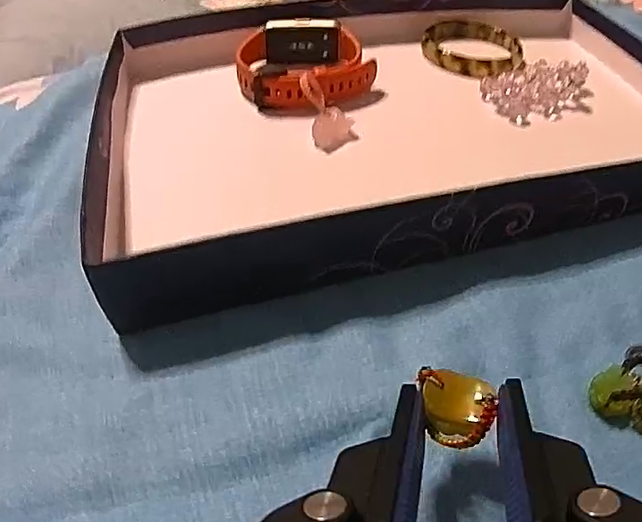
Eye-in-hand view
Prompt: Find the depth of the spot at (22, 63).
Response: 41.9cm

Prompt: How far away does the spot at (259, 512) sit from the point where this was shot?
Response: 13.1cm

Prompt: what depth is the spot at (119, 131) at
Response: 24.2cm

Prompt: Taking 39cm as the threshold, is the spot at (22, 367) beyond it from the camera? Return a boolean.
Response: False

Prompt: If you stretched a string from the spot at (65, 472) straight to the spot at (119, 131), how long would it be?
Response: 15.8cm

Prompt: Compare the depth of the spot at (65, 472) and the spot at (103, 385). Which is farther?
Response: The spot at (103, 385)

